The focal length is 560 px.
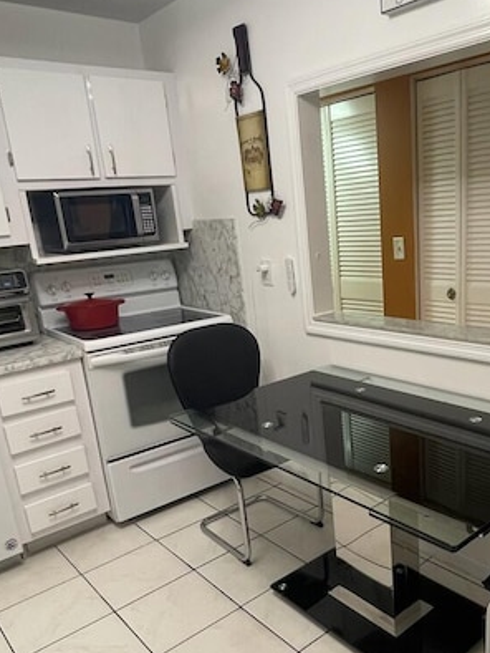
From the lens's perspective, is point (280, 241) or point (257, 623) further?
point (280, 241)

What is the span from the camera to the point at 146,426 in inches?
113

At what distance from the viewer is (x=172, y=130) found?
3237 mm

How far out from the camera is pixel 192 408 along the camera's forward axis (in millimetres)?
2401

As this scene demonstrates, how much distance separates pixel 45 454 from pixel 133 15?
2.41 meters

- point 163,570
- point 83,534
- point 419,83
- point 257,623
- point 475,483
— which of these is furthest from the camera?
point 419,83

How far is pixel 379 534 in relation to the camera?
2.30 meters

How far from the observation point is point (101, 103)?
9.92ft

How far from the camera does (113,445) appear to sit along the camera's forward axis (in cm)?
279

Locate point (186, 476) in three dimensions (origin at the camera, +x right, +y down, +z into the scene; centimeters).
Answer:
(-29, 82, 299)

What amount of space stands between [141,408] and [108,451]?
0.26m

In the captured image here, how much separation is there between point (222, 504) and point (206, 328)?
1.02 meters

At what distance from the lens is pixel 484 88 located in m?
3.18

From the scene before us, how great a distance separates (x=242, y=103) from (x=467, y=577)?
93.0 inches

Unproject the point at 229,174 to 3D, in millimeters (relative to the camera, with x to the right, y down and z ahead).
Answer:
(-50, -743, 3001)

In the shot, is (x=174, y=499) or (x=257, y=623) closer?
(x=257, y=623)

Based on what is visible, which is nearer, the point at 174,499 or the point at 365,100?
the point at 174,499

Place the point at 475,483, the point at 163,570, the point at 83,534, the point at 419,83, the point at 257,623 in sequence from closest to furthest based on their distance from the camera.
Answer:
the point at 475,483 → the point at 257,623 → the point at 163,570 → the point at 83,534 → the point at 419,83

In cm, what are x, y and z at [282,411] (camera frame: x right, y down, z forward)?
(15, 34, 212)

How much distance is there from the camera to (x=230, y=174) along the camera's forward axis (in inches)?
118

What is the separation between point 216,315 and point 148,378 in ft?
1.76

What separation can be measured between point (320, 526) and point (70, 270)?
1.91 metres

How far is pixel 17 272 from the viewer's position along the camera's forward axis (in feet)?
9.31
